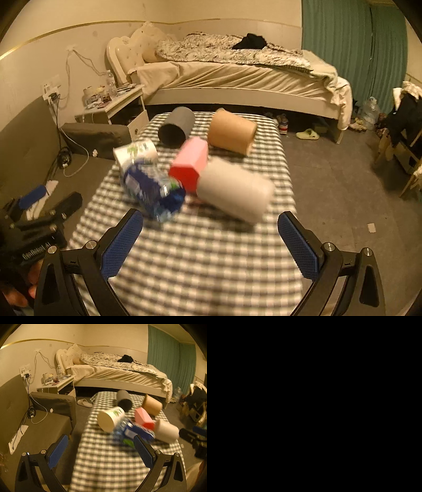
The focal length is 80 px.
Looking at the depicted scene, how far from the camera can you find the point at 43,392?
64.4cm

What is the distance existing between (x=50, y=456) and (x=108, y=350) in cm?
278.0

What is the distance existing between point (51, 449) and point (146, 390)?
54.90 inches

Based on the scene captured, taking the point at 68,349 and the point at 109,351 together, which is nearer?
the point at 68,349

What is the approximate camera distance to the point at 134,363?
140.6 centimetres

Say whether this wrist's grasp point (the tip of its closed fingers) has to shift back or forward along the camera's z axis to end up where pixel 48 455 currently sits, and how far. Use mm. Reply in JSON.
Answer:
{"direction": "back", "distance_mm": 72}

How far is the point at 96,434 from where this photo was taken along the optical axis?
252 mm

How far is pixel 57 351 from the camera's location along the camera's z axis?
0.87m

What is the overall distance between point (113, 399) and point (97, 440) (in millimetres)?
264

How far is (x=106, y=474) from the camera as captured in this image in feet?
0.50

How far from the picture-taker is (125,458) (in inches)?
7.42

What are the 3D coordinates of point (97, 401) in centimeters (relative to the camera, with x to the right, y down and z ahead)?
(-1.8, -5.6, 40.2)

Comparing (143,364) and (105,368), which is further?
(143,364)

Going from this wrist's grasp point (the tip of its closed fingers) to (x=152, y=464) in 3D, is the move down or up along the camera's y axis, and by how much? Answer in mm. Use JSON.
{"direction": "down", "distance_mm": 18}

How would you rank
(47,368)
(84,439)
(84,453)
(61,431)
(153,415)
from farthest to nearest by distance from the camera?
(47,368) > (61,431) > (153,415) > (84,439) > (84,453)

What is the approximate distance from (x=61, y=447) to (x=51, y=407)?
2.241 feet

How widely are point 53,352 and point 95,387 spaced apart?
1098 millimetres

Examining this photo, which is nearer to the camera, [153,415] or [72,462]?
[153,415]

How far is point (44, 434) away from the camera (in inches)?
17.69

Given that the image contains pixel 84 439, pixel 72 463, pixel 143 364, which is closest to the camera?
pixel 84 439

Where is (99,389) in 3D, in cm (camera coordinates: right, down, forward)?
(-1.6, -47.2, 159.9)

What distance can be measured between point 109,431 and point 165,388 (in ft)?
4.74

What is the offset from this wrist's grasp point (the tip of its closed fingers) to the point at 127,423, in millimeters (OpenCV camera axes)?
(74, -6, 72)

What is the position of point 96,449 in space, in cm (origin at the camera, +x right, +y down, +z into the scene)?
(-1.3, 10.5, 21.2)

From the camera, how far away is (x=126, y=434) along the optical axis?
19.2cm

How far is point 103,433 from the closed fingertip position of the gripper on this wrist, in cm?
13.1

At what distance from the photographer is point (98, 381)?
1.17 meters
